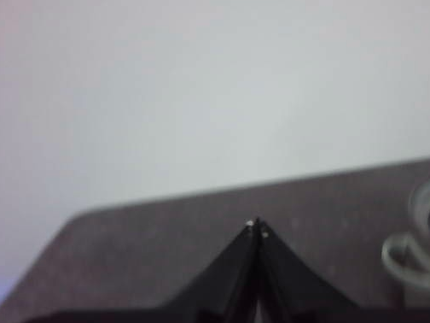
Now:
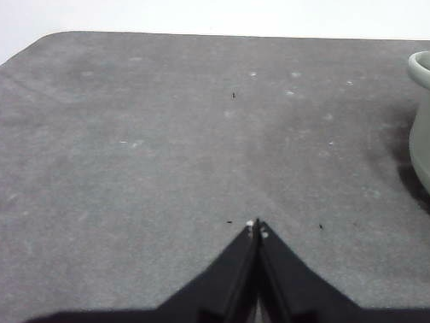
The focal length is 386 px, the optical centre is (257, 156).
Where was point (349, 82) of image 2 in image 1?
[344, 224]
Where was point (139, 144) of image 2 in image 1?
out of view
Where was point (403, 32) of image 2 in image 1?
[383, 159]
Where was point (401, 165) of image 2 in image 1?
hidden
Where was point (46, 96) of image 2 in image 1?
[78, 292]
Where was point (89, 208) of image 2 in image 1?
out of view
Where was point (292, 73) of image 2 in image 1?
[291, 223]
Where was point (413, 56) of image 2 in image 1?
[384, 245]
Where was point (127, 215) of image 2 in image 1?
out of view
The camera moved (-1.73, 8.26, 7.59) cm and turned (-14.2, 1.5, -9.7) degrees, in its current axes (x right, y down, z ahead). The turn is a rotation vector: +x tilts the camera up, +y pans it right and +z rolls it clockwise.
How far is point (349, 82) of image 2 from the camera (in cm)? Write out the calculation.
Same point in image 1: (344, 224)
Lens distortion: small
Without the rotation = (344, 224) rotated by (14.2, -1.5, 9.7) degrees = (328, 140)
Shift in y = 140 - 82 = 58 px
Pixels from centre = 140 - 156 = -16 px
Depth = (focal length · move down - pixels from centre · move ahead) / shift = (386 · 8.26 - (-16) · 7.59) / 58 = (3188.36 - (-121.44)) / 58 = 3309.8 / 58 = 57.1 cm
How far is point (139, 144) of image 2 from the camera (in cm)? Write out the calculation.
Same point in image 1: out of view, so can't triangulate
Depth ≈ 40.3 cm
